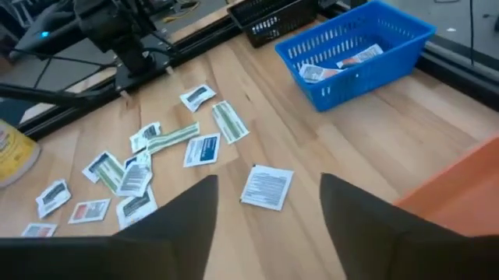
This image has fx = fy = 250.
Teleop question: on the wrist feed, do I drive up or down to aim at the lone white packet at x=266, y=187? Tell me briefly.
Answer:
Down, toward the lone white packet at x=266, y=187.
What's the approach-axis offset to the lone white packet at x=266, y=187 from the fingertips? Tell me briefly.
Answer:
Roughly 5.8 inches ahead of the tips.
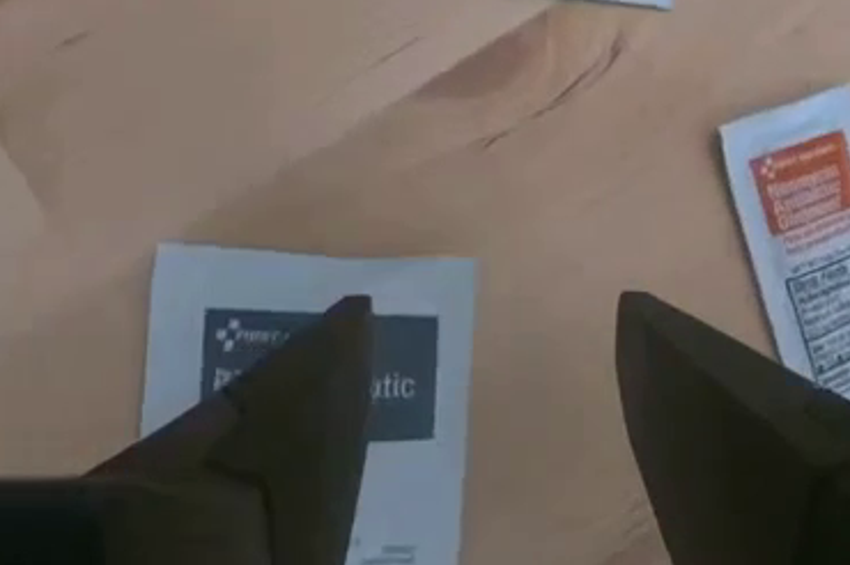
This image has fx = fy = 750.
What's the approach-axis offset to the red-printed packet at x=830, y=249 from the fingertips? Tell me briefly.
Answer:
Roughly 1.2 inches ahead of the tips.
